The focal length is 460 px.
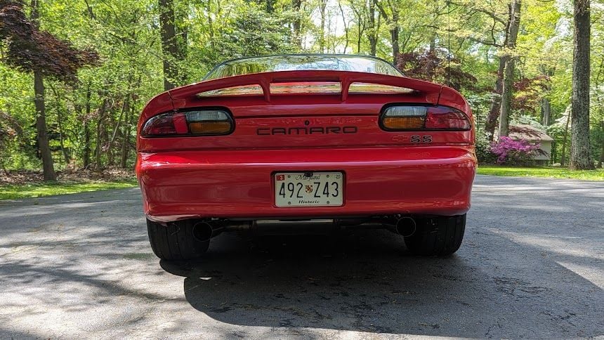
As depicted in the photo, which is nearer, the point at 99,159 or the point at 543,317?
the point at 543,317

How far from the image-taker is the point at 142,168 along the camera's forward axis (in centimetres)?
240

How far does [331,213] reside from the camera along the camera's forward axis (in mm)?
2373

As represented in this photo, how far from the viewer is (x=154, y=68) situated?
1505 cm

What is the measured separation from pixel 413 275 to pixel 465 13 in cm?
2195

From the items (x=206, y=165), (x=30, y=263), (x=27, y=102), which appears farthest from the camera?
(x=27, y=102)

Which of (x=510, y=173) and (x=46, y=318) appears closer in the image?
(x=46, y=318)

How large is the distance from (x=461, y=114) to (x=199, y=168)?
1.44 m

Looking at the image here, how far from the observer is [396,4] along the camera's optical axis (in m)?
27.8

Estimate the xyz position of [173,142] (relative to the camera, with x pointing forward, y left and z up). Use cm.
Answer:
(242, 68, 14)

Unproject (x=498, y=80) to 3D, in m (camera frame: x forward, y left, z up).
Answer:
(26.47, -11.35, 5.18)

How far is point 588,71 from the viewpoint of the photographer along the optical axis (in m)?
13.7

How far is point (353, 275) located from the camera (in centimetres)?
273

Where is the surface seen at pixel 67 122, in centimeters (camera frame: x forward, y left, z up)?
(1933, 992, 200)

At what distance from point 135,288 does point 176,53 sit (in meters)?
12.6

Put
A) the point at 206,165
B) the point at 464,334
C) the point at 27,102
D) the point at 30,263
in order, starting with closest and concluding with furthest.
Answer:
the point at 464,334, the point at 206,165, the point at 30,263, the point at 27,102

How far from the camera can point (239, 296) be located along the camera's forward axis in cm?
237

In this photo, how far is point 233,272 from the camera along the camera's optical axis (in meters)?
2.82

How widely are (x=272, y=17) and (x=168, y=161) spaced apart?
707 inches

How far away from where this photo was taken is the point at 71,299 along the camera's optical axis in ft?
7.79

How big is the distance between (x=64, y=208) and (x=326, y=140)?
5059 millimetres

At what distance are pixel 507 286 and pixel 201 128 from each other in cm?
188
